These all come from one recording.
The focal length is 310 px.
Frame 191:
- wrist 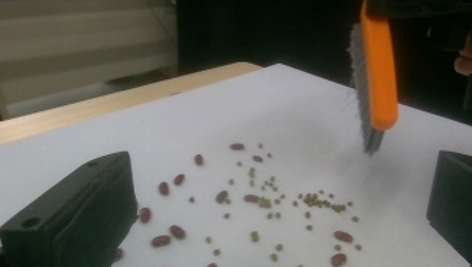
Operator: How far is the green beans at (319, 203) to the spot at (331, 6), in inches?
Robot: 32.5
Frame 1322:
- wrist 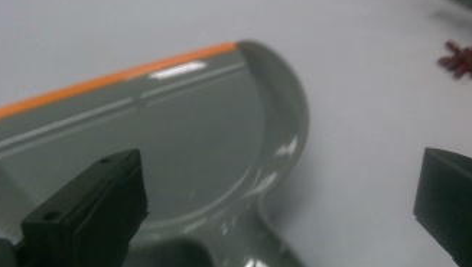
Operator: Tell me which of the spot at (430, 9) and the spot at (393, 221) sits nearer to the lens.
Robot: spot at (393, 221)
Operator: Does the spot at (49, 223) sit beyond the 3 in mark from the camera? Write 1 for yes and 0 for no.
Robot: 0
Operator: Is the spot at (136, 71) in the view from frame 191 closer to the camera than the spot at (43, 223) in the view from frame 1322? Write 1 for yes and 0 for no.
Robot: 0
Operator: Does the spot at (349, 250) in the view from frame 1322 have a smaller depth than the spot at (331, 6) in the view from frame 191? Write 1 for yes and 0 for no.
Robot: 1
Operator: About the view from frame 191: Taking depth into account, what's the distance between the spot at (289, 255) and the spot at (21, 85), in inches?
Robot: 57.2
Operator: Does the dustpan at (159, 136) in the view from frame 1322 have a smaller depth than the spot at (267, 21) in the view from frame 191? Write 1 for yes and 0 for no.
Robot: 1
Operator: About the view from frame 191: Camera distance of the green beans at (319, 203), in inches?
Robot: 11.7
